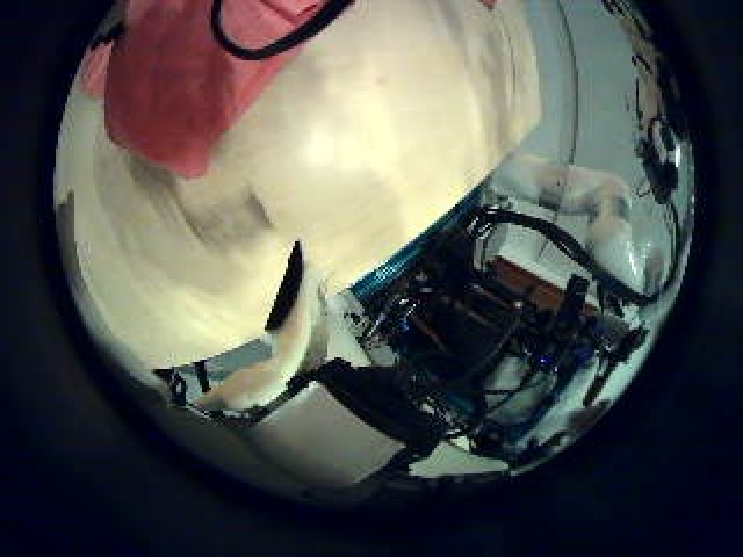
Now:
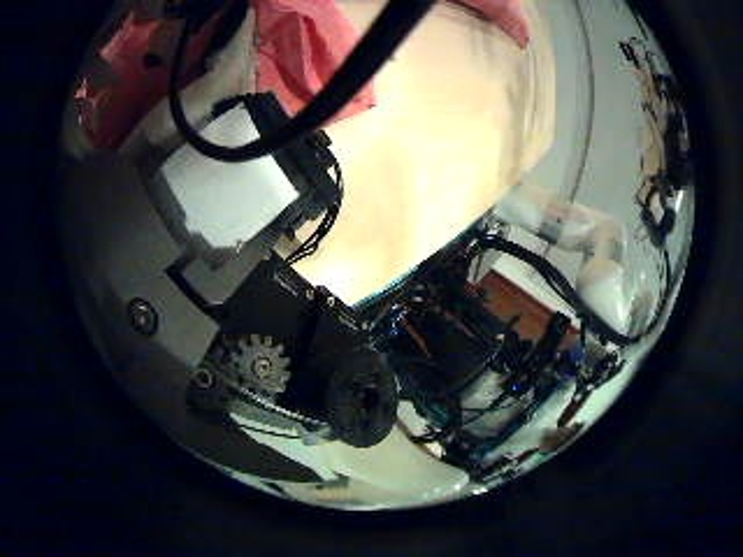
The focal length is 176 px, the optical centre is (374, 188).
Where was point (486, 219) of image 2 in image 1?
[483, 193]
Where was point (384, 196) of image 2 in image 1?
[362, 152]
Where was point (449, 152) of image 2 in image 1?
[426, 109]
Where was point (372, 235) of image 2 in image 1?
[356, 197]
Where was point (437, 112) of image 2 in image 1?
[406, 70]
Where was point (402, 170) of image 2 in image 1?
[378, 125]
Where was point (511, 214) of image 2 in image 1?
[509, 186]
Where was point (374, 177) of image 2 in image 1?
[349, 131]
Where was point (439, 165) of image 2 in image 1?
[418, 123]
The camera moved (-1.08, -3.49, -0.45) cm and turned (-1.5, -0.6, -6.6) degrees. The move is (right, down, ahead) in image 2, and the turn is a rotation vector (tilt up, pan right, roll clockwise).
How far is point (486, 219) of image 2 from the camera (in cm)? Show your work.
Match in image 1: (483, 193)
Lens distortion: too large to triangulate
Estimated depth ≈ 34.6 cm
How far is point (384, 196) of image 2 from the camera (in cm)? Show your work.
Match in image 1: (362, 152)
Lens distortion: small
With the camera's turn undone = (362, 152) rotated by (1.5, 0.6, 6.6) degrees = (368, 146)
Shift in y = 146 − 196 = -50 px
Pixels from centre = 146 − 188 = -42 px
Depth = (focal length × move down − pixels from centre × move ahead) ÷ shift = (176 × (-3.49) − (-42) × (-0.45)) ÷ (-50) = (-614.24 − 18.9) ÷ (-50) = -633.14 ÷ (-50) = 12.7 cm
